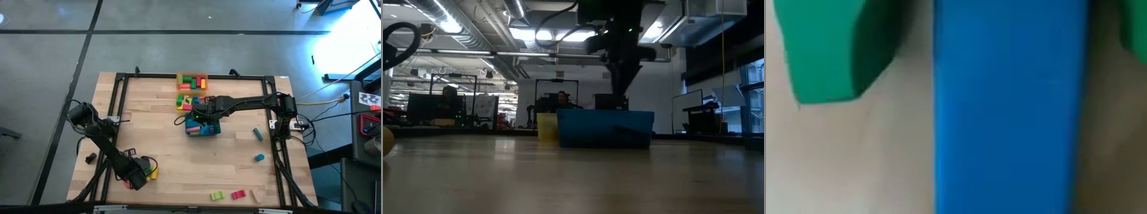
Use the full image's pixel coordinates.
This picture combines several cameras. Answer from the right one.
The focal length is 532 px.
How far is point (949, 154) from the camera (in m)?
0.091
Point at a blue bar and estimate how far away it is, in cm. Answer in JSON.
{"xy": [1005, 136], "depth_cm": 8.9}
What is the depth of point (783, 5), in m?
0.076
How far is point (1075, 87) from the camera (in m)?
0.086
